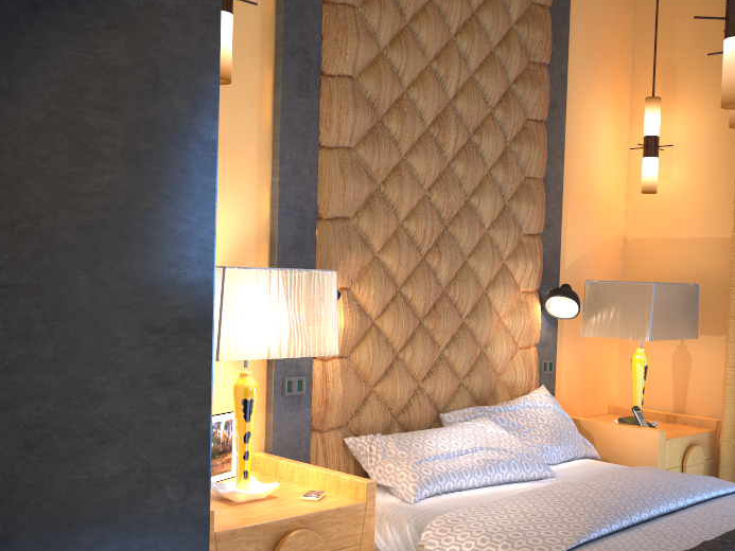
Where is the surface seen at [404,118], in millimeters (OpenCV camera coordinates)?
(165, -688, 4155)

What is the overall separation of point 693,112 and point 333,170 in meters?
2.44

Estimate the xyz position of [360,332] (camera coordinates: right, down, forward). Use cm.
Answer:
(-3, 24, 402)

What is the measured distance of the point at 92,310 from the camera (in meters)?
1.96

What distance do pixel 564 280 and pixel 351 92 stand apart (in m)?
1.85

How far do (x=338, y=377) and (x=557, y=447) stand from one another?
1178 mm

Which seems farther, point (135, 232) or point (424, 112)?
point (424, 112)

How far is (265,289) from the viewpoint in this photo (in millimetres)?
3072

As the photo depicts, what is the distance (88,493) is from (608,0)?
4.42m

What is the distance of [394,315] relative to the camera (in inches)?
163

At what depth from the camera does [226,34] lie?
2.82 m

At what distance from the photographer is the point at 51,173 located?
190cm

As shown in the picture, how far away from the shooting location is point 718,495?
3.76m

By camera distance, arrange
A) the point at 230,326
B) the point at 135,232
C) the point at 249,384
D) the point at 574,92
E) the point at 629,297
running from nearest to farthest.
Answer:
1. the point at 135,232
2. the point at 230,326
3. the point at 249,384
4. the point at 629,297
5. the point at 574,92

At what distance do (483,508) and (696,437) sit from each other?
1.92 metres

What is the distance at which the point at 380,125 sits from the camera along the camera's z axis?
409cm

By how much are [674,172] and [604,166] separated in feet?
1.31

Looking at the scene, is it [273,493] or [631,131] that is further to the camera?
[631,131]

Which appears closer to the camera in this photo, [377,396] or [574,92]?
[377,396]

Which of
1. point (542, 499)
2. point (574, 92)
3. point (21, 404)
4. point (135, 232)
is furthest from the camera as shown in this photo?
point (574, 92)

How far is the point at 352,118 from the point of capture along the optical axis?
3.94m

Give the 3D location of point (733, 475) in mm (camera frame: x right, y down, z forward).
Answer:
(1936, 1056, 4816)

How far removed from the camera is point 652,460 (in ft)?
15.1
